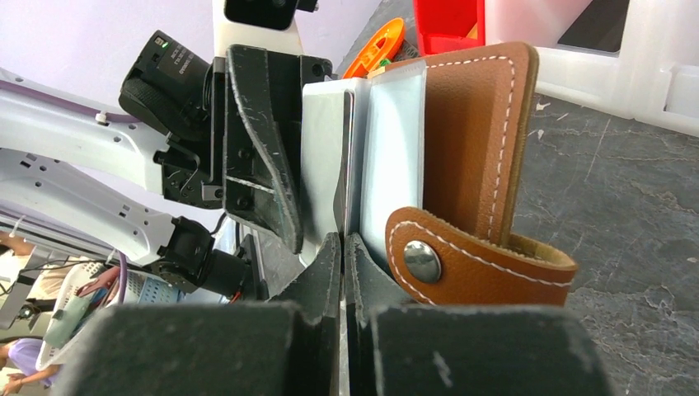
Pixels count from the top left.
Tell me the distance between the camera and the spot at pixel <21, 186>.
(A) 55.2 cm (B) 37.1 cm

(B)

Which of the spot at pixel <567, 85> or the spot at pixel <465, 247> is the shorter distance from the camera?
(A) the spot at pixel <567, 85> (B) the spot at pixel <465, 247>

(B)

When you look at this photo, can you tell me which of the two, the spot at pixel <416, 237> or the spot at pixel <529, 224>, is positioned farther away from the camera that took it?
(A) the spot at pixel <416, 237> (B) the spot at pixel <529, 224>

(B)

How far off is the spot at pixel <469, 154> from whoever took this picture?
(A) 3.1 cm (B) 9.8 cm (C) 1.8 cm (D) 5.5 cm

(B)

How far does the spot at pixel <391, 118> lie from the point of view of this shot?
(A) 7.8 cm (B) 5.0 cm (C) 12.0 cm (D) 3.3 cm

(C)

